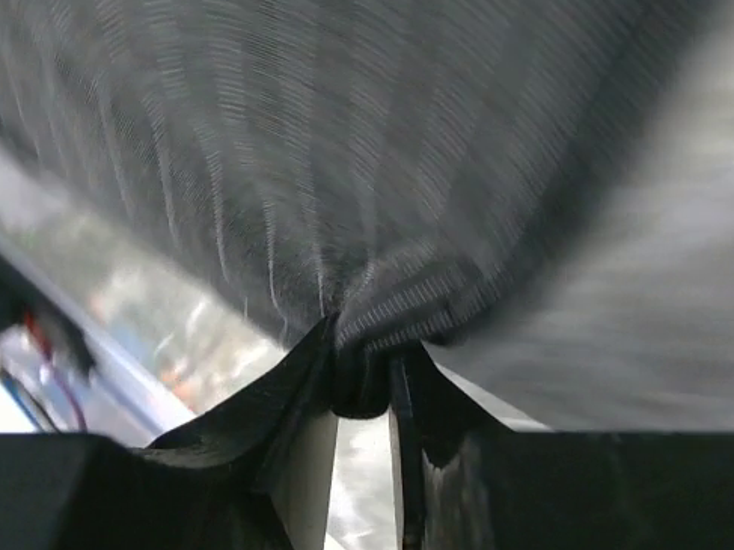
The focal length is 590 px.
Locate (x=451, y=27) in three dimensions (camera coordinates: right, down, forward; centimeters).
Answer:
(1.4, -4.2, 9.9)

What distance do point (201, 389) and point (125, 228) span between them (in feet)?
0.306

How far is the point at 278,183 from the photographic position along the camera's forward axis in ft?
0.514

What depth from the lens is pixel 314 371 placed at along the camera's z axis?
10.6 centimetres

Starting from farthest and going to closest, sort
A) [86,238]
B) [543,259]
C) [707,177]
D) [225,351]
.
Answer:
[86,238], [225,351], [543,259], [707,177]

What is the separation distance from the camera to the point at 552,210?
0.336 ft

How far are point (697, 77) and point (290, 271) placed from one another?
12.1cm

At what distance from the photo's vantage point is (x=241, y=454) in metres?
0.067

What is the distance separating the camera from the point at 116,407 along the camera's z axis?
45.9 centimetres

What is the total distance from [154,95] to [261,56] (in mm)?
58

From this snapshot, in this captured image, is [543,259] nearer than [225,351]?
Yes

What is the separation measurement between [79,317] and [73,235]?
102 mm

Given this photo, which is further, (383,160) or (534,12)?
(383,160)

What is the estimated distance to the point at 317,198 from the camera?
0.485 feet

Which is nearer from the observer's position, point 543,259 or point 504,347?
point 543,259

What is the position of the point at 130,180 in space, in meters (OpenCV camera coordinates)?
(-0.086, -0.035, 0.218)

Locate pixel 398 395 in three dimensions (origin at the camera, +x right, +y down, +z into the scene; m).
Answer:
(0.005, 0.019, 0.095)

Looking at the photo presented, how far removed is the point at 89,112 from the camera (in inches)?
8.31

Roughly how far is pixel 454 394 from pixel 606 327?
3.5 cm

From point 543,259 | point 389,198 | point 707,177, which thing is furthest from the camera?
point 389,198

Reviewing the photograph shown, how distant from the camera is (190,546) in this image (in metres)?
0.049

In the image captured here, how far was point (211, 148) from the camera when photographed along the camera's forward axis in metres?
0.170

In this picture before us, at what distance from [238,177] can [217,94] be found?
24 mm
